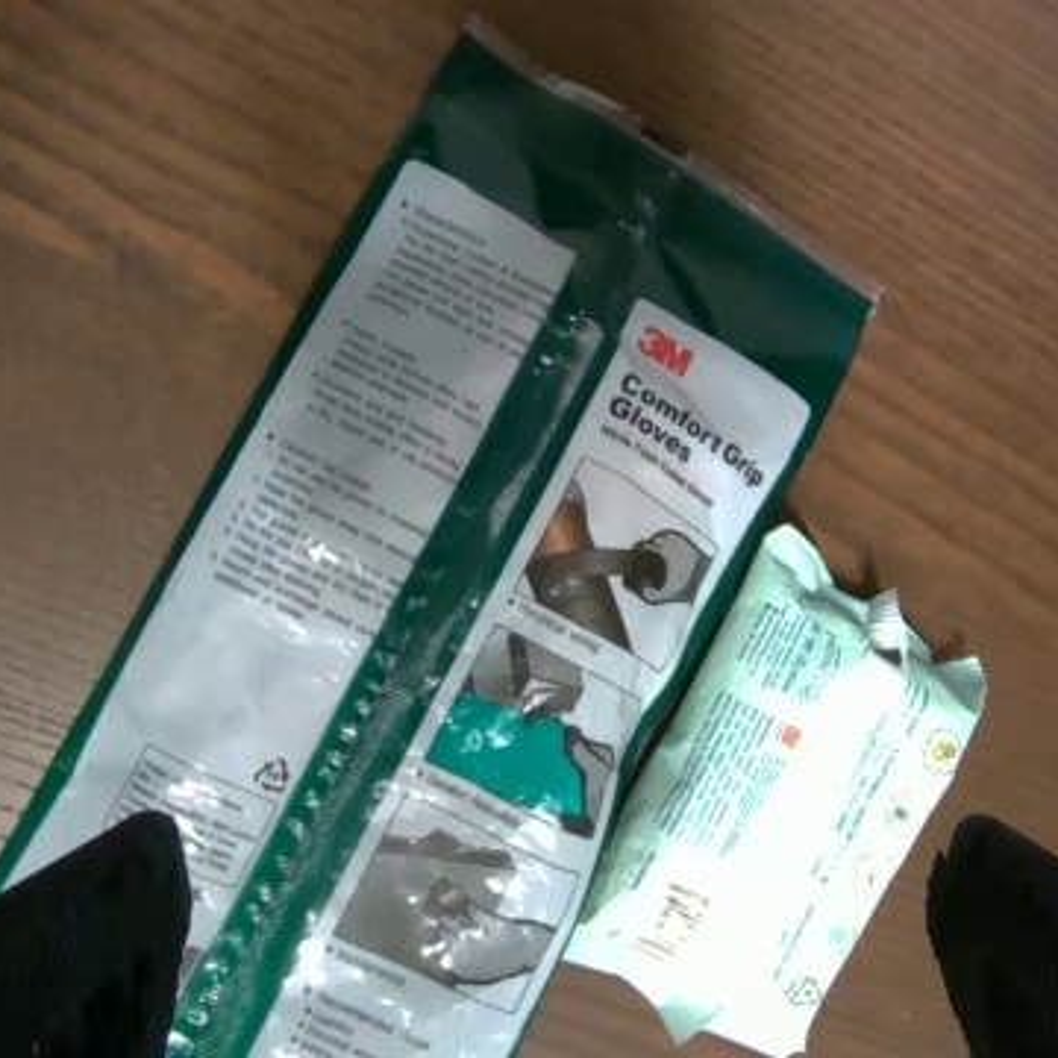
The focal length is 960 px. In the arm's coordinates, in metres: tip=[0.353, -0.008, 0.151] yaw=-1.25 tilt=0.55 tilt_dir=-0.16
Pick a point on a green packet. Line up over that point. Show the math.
Green packet: pixel (433, 612)
Where the gripper would land: (387, 678)
Offset right in the image ≈ 0.011 m
Offset up in the image ≈ 0.016 m
Image right, in the arm's axes = (cos(yaw), sin(yaw)) = (cos(-1.25), sin(-1.25)) = (0.315, -0.949)
Image up, in the arm's axes = (-sin(yaw), cos(yaw)) = (0.949, 0.315)
Move = offset right * image right + offset up * image up = 0.011 * (0.315, -0.949) + 0.016 * (0.949, 0.315) = (0.019, -0.005) m
New position = tip + move = (0.353, -0.008) + (0.019, -0.005) = (0.372, -0.013) m
Distance to move = sqrt(0.019^2 + (-0.005)^2) = 0.01965 m
Lined up to begin with (within 0.02 m)? 0.01965 < 0.02, so yes
